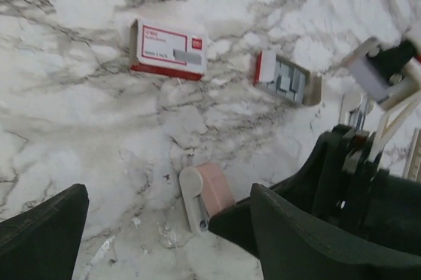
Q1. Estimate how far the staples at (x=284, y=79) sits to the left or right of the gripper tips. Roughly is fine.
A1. 0.12 metres to the right.

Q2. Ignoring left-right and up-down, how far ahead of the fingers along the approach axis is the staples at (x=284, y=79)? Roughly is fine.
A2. 0.20 metres.

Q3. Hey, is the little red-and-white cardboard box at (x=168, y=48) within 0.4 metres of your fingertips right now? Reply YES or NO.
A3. YES.

